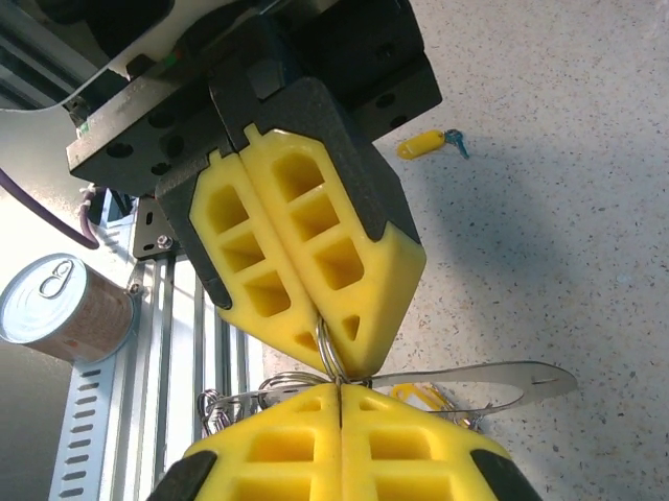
how far the spot at (x=127, y=312) from the spot at (x=222, y=286)
(1) 45 centimetres (2) 29 centimetres
Answer: (2) 29 centimetres
Which is further into the scene, the spot at (x=339, y=220) or the spot at (x=556, y=353)?
(1) the spot at (x=339, y=220) (2) the spot at (x=556, y=353)
Answer: (2) the spot at (x=556, y=353)
What's the camera depth reading for the spot at (x=122, y=286)?
(1) 38 centimetres (2) 70 centimetres
Answer: (1) 38 centimetres
Check whether the spot at (x=223, y=96) lies at a greater depth than the spot at (x=127, y=312).
(1) Yes (2) No
Answer: (2) No
At what distance from the camera does the spot at (x=287, y=330) appear?
(1) 31 centimetres (2) 10 centimetres (3) 15 centimetres (4) 21 centimetres
Answer: (2) 10 centimetres
Depth of the spot at (x=222, y=286) from the viewer?
(1) 17 centimetres (2) 6 centimetres (3) 10 centimetres
Answer: (3) 10 centimetres
